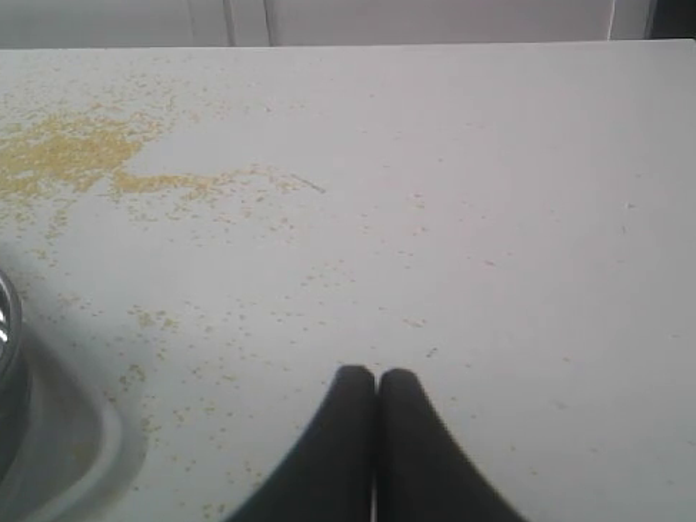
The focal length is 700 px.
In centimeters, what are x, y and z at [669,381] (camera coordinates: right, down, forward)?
(15.1, 5.6, 32.9)

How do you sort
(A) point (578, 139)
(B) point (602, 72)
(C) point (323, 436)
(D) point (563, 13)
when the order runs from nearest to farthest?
1. (C) point (323, 436)
2. (A) point (578, 139)
3. (B) point (602, 72)
4. (D) point (563, 13)

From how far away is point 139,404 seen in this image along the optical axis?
0.344 meters

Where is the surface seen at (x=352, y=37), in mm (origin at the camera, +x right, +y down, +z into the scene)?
(6, -287, 898)

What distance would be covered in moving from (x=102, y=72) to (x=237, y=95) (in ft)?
0.503

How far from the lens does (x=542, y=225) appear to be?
433 millimetres

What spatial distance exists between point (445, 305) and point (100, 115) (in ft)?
1.210

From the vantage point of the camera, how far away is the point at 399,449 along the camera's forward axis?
9.0 centimetres

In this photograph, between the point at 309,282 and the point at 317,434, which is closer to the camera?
the point at 317,434

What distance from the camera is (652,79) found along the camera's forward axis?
0.585 m

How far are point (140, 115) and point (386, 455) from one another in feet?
1.811

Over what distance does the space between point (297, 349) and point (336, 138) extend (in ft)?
0.745

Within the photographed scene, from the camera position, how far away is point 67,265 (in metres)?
0.434

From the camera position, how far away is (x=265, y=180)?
19.56 inches

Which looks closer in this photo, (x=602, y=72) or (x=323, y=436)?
(x=323, y=436)

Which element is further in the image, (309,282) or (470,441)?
(309,282)

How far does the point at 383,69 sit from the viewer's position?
0.639 m

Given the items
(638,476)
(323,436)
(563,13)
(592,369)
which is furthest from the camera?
(563,13)

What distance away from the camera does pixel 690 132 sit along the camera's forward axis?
512 millimetres

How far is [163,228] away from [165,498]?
0.201 meters

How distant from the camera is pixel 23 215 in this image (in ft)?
1.583

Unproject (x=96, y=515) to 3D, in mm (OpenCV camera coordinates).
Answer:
(-102, 103, 299)

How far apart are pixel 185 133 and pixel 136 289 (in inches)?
7.54
